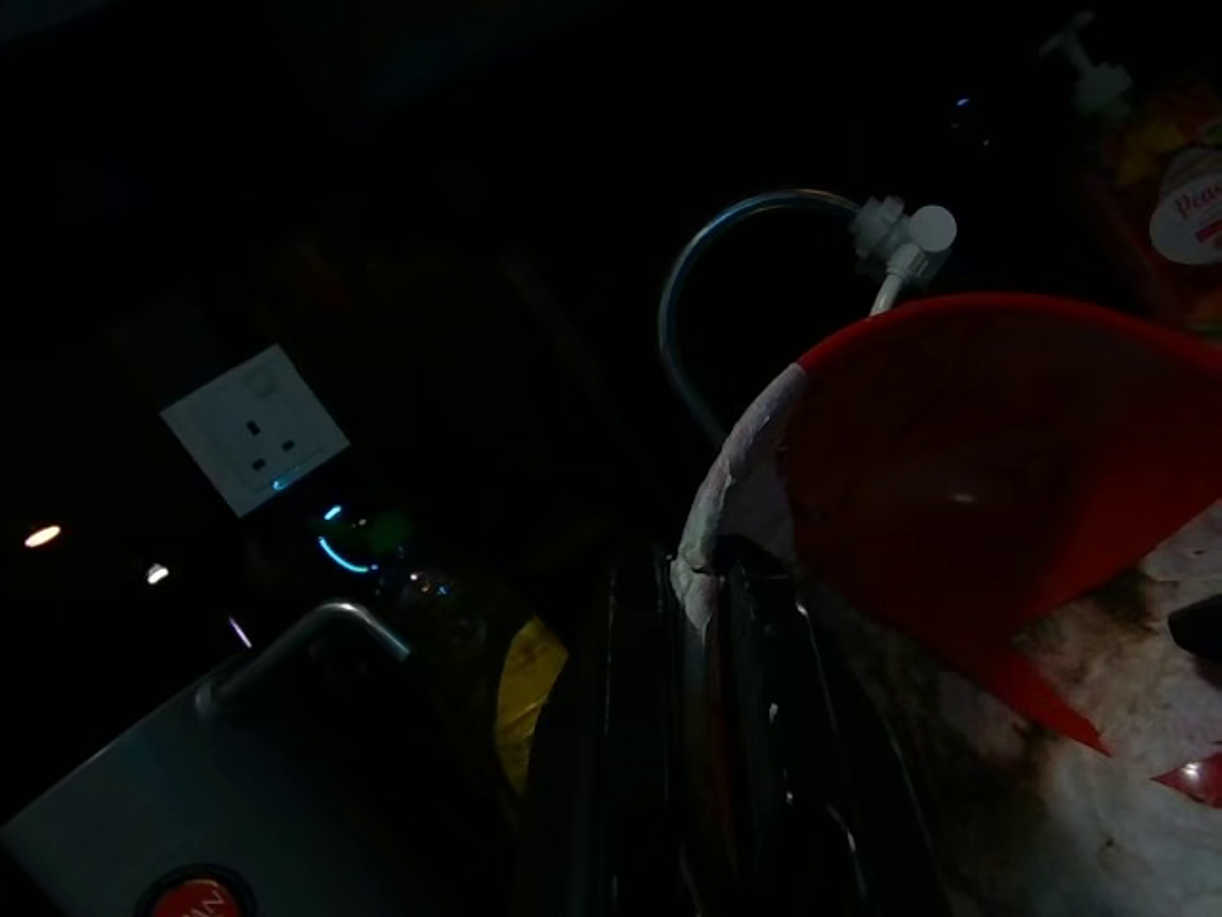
the white wall socket near 252,428, width Answer: 7.8 centimeters or so.
What depth does the camera see the white wall socket near 252,428 at? Answer: 47.8 centimeters or so.
